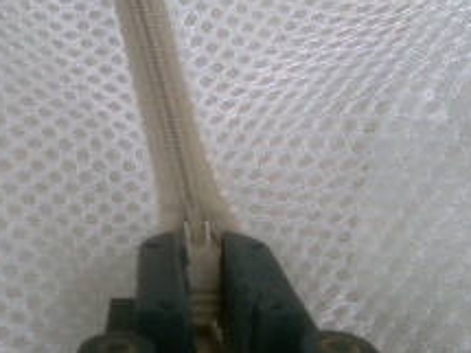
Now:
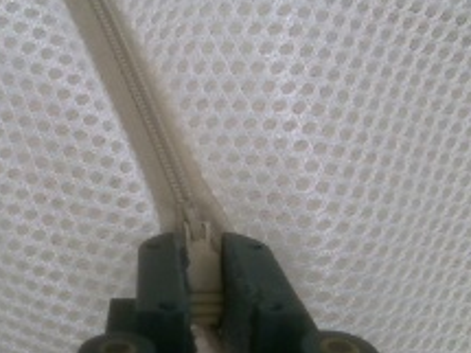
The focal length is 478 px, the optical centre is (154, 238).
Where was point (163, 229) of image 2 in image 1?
moved
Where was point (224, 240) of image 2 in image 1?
on the gripper
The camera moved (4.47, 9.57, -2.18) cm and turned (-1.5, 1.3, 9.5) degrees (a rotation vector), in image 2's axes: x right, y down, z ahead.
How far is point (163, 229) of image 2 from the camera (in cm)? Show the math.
Same point in image 1: it moved, so can't triangulate
Depth ≈ 10.0 cm
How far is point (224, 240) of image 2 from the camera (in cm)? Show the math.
Same point in image 1: it moves with the camera, so can't triangulate
Depth ≈ 9.5 cm
